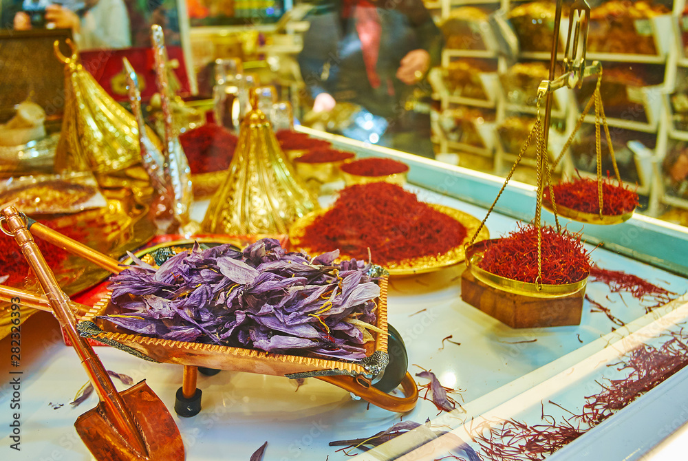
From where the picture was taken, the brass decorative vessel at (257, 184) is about 35 inches away.
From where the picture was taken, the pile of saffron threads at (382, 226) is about 31 inches away.
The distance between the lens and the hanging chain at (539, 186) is 24 inches.
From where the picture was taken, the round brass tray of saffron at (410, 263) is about 29 inches away.
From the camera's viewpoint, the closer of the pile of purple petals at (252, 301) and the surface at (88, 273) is the pile of purple petals at (252, 301).
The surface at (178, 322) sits 20 inches from the camera.
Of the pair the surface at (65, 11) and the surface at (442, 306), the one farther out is the surface at (65, 11).
